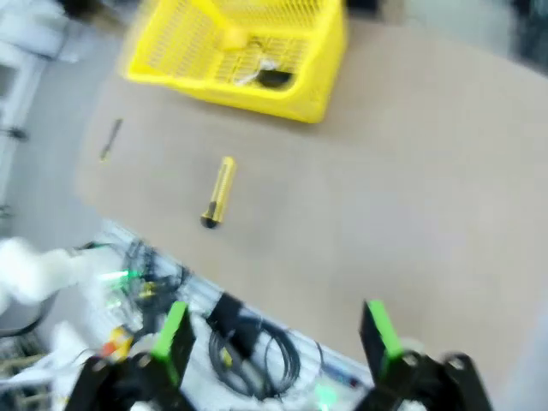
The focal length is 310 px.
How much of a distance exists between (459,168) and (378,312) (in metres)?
0.420

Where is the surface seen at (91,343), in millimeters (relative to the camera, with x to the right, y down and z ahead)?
(-672, 473, 936)

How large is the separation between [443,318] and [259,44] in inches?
24.52

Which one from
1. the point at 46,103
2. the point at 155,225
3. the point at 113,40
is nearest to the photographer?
the point at 155,225

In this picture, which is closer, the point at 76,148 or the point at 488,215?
the point at 488,215

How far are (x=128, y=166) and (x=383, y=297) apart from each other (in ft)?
2.128

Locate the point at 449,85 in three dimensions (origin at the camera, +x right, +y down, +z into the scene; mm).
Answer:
(302, -223, 446)

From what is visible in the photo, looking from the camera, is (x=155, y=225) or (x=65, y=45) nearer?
(x=155, y=225)

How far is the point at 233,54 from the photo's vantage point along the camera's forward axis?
61.2 cm

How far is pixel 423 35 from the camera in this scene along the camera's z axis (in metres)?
0.465

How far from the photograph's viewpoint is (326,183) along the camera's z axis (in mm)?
522

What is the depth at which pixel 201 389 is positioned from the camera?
0.748m

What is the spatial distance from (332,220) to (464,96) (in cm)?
32.0

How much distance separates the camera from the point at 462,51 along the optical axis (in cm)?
43.6

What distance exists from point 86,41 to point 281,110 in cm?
306.5

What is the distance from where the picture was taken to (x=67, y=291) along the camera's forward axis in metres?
2.199

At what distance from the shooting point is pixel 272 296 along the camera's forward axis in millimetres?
543

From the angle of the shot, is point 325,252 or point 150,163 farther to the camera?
point 150,163

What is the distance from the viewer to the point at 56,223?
2.357 metres

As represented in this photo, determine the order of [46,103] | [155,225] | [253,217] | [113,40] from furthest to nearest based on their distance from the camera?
[46,103] > [113,40] > [155,225] > [253,217]

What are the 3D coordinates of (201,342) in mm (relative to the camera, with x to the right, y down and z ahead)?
(-192, 335, 759)

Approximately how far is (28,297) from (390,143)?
2.701 feet

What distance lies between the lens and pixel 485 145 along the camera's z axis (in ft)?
1.378
